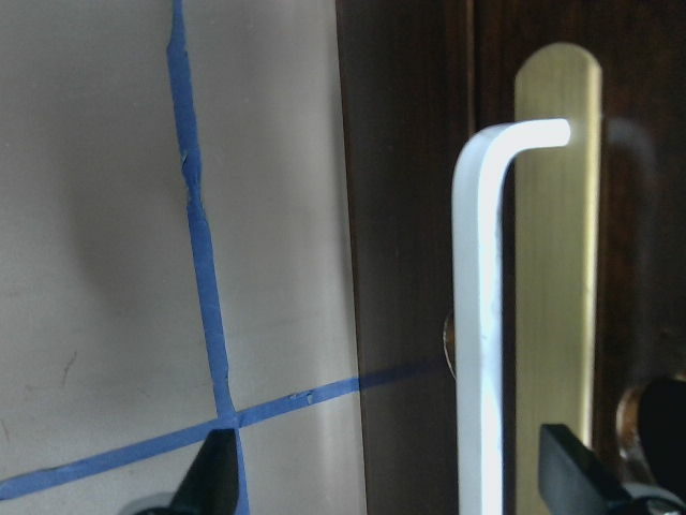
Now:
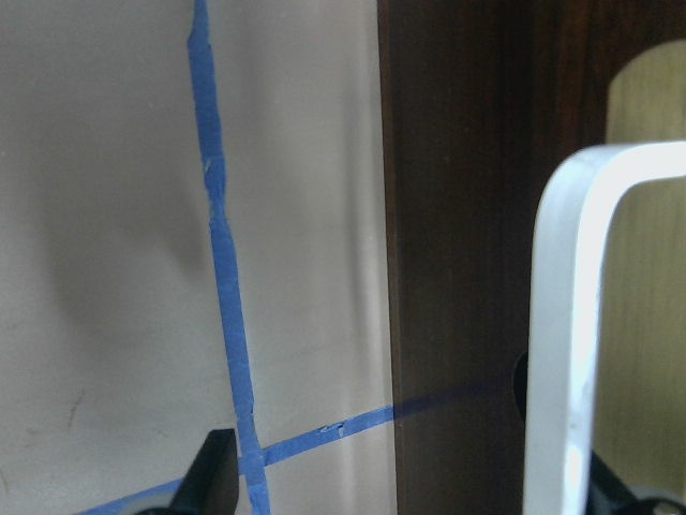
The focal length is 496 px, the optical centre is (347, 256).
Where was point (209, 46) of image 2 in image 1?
[186, 53]
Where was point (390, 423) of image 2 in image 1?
[356, 393]
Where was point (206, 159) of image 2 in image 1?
[183, 150]
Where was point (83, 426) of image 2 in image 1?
[75, 384]
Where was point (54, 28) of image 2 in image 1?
[51, 38]
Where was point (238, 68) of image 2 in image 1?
[212, 71]
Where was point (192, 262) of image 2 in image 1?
[172, 241]
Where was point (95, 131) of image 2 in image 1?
[87, 126]
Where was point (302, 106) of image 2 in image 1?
[270, 105]
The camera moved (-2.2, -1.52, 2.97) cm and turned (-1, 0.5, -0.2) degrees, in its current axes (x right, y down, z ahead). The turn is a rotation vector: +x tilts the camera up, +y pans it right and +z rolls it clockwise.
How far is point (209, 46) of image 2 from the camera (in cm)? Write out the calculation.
In image 1: (186, 53)
Lens distortion: small
Corrected for the turn = (186, 53) rotated by (1, -0.5, 0.2) degrees = (181, 42)
Disparity in x = 181 − 209 = -28 px
Pixels from centre = 181 − 347 = -166 px
Depth = (focal length × move right − pixels from centre × move ahead) / disparity = (496 × (-2.2) − (-166) × 2.97) / (-28) = (-1091.2 − (-493.02)) / (-28) = -598.18 / (-28) = 21.4 cm
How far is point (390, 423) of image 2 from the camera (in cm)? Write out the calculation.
In image 1: (356, 393)
Lens distortion: small
Corrected for the turn = (356, 393) rotated by (1, -0.5, 0.2) degrees = (351, 384)
Disparity in x = 351 − 390 = -39 px
Pixels from centre = 351 − 347 = 4 px
Depth = (focal length × move right − pixels from centre × move ahead) / disparity = (496 × (-2.2) − 4 × 2.97) / (-39) = (-1091.2 − 11.88) / (-39) = -1103.08 / (-39) = 28.3 cm
